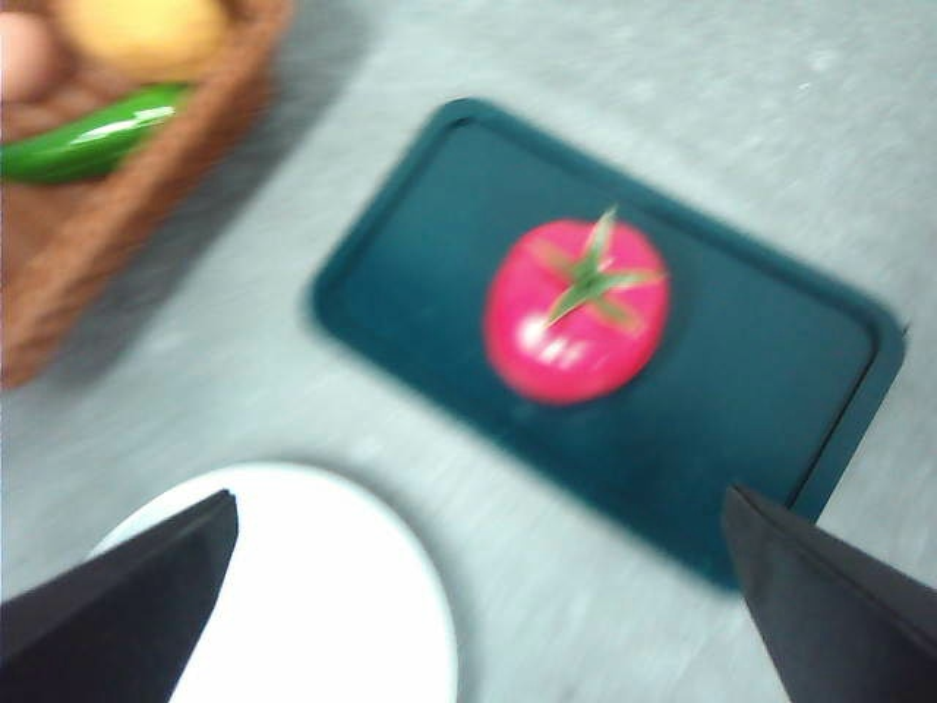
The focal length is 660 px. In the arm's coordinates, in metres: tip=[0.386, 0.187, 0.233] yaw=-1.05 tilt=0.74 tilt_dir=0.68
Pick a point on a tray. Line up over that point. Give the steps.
Tray: at (441, 249)
Going straight down, the gripper lands at: (538, 561)
Offset right in the image ≈ -0.047 m
Offset up in the image ≈ 0.157 m
Image right, in the arm's axes = (cos(yaw), sin(yaw)) = (cos(-1.05), sin(-1.05)) = (0.498, -0.867)
Image up, in the arm's axes = (-sin(yaw), cos(yaw)) = (0.867, 0.498)
Move = offset right × image right + offset up × image up = -0.047 × (0.498, -0.867) + 0.157 × (0.867, 0.498) = (0.113, 0.119) m
Goal = tip + move = (0.386, 0.187) + (0.113, 0.119) = (0.499, 0.306) m
Length of the move = √(0.113² + 0.119²) = 0.164 m
Lined up before moving (within 0.02 m)? 0.164 ≥ 0.02, so no
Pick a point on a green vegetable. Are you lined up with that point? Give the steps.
Green vegetable: at (88, 135)
Going straight down, the gripper lands at: (538, 561)
Offset right in the image ≈ -0.223 m
Offset up in the image ≈ 0.205 m
Image right, in the arm's axes = (cos(yaw), sin(yaw)) = (cos(-1.05), sin(-1.05)) = (0.498, -0.867)
Image up, in the arm's axes = (-sin(yaw), cos(yaw)) = (0.867, 0.498)
Move = offset right × image right + offset up × image up = -0.223 × (0.498, -0.867) + 0.205 × (0.867, 0.498) = (0.067, 0.295) m
Goal = tip + move = (0.386, 0.187) + (0.067, 0.295) = (0.453, 0.482) m
Length of the move = √(0.067² + 0.295²) = 0.303 m
Lined up (within 0.02 m)? 0.303 ≥ 0.02, so no
